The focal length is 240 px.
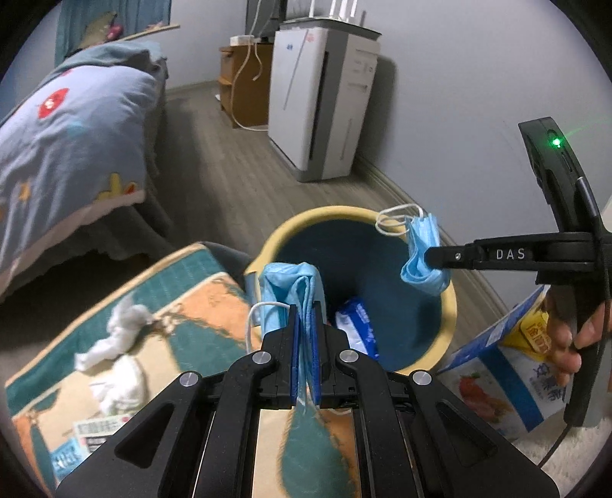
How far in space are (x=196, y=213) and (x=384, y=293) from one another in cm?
59.4

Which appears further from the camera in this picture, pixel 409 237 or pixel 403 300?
pixel 403 300

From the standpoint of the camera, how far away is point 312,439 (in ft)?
0.57

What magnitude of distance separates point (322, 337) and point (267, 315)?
5.3cm

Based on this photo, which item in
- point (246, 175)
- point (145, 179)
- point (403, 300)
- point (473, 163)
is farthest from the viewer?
point (246, 175)

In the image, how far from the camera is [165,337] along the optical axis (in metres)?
0.22

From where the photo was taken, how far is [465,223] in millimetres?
575

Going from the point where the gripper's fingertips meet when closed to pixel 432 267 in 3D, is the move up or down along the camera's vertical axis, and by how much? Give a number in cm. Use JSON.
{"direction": "up", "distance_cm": 2.2}

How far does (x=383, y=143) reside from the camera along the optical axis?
2.516 ft

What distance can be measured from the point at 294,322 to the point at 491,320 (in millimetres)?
724

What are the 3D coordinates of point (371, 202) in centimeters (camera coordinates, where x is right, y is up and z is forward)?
(23.9, 18.5, 82.3)

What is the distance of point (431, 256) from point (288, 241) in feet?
0.60

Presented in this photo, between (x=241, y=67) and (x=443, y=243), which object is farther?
(x=241, y=67)

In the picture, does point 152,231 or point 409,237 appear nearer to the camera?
point 409,237

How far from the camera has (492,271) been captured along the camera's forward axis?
1.708 feet

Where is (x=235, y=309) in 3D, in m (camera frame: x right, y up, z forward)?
(-0.080, -0.064, 0.253)

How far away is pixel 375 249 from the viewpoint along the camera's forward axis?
0.38m

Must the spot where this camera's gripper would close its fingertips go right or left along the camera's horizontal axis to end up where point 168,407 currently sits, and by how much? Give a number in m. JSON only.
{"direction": "left", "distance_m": 0.039}

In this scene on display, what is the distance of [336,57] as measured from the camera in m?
0.51

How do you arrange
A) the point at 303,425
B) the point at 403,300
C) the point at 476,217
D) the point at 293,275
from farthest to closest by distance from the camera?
the point at 476,217, the point at 403,300, the point at 303,425, the point at 293,275

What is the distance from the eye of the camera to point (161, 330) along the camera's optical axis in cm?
22.5

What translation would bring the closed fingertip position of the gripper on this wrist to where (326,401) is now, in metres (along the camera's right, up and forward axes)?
(0.006, -0.012, -0.067)

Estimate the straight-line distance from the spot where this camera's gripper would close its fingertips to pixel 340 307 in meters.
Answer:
0.36

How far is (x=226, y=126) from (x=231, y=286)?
1252 millimetres

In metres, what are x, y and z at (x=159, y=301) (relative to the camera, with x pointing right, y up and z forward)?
(-0.180, -0.059, 0.245)

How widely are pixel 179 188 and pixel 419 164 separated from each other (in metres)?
0.84

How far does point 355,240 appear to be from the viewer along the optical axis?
37.8 cm
